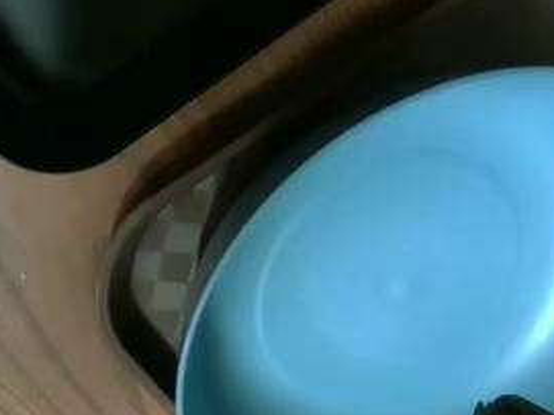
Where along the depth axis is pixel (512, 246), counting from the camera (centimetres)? 29.3 centimetres
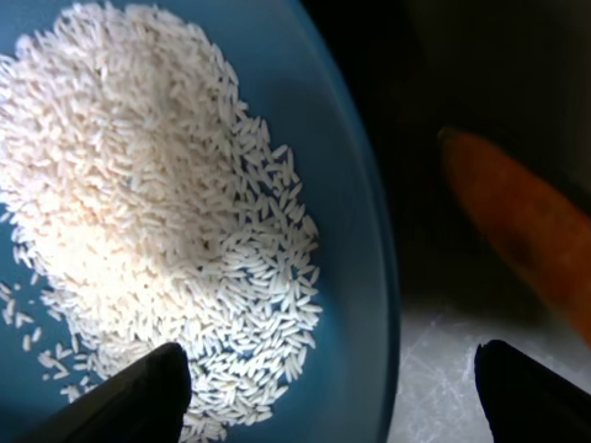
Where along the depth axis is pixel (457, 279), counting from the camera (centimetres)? 11.1 centimetres
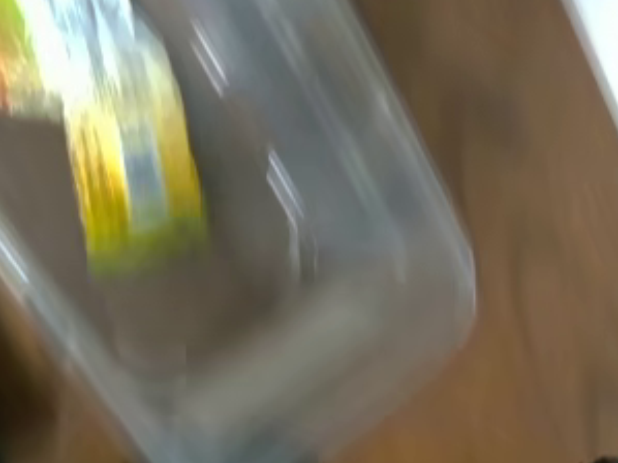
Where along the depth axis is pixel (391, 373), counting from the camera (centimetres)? 35.0 centimetres
